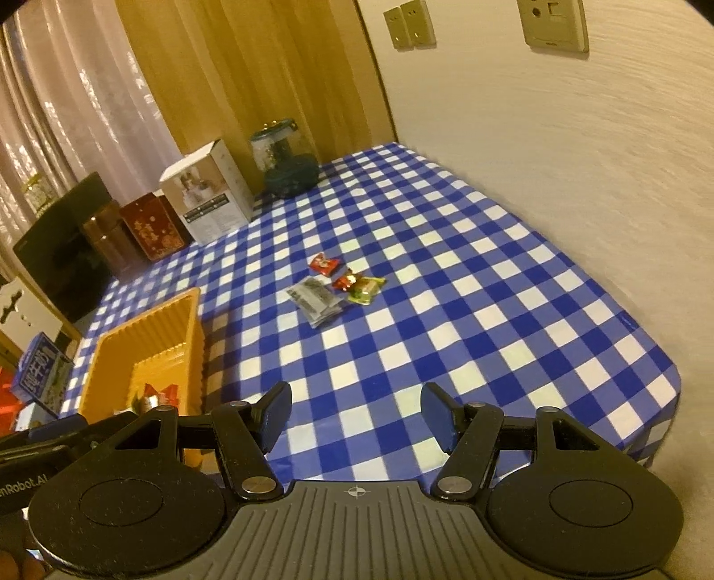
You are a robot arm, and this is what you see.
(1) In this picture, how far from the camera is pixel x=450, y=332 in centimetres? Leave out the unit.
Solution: 34
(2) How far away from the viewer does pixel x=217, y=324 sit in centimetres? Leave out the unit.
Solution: 47
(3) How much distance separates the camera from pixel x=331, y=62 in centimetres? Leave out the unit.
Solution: 62
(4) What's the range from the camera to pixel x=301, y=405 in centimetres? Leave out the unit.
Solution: 33
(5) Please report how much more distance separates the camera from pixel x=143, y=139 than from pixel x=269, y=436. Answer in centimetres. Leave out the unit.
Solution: 114
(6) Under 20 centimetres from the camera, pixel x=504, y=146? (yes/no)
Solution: No.
